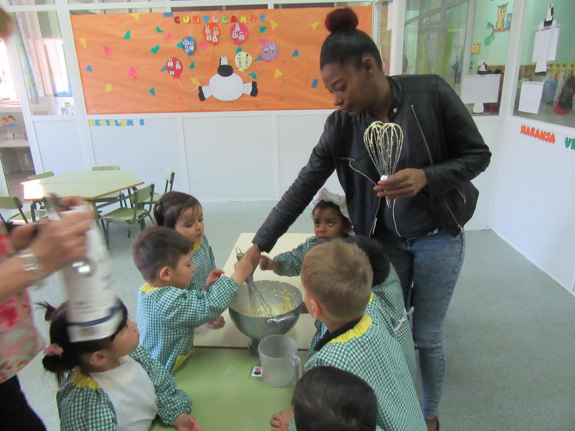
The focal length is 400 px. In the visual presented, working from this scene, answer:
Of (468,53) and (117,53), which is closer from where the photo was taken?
(468,53)

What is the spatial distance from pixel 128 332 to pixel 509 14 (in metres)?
3.57

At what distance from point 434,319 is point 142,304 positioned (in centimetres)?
97

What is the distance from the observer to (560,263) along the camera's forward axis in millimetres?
2709

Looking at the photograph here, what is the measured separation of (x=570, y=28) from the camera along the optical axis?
8.20ft

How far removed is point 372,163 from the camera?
51.7 inches

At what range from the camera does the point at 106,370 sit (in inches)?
38.8

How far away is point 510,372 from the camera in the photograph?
195 cm

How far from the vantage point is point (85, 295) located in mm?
666

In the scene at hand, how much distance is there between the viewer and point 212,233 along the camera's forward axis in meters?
3.83

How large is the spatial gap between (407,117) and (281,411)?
0.91m

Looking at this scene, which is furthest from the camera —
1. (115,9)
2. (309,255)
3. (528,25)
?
(115,9)

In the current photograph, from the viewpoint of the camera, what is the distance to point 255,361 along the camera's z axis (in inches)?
48.4

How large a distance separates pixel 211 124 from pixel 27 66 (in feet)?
7.42

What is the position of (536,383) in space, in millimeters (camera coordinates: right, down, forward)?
(1178, 792, 1876)

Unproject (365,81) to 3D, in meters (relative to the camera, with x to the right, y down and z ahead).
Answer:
(0.23, -0.39, 1.16)

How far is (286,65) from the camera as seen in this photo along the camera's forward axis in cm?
432

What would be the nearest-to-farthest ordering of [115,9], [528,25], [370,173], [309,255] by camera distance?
[309,255], [370,173], [528,25], [115,9]

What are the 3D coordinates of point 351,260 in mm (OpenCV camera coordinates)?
(162, 113, 1005)

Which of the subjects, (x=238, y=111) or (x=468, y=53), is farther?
(x=238, y=111)

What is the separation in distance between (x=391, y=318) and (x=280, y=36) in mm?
3776

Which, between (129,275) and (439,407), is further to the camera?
(129,275)

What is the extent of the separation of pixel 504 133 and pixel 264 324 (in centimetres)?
310
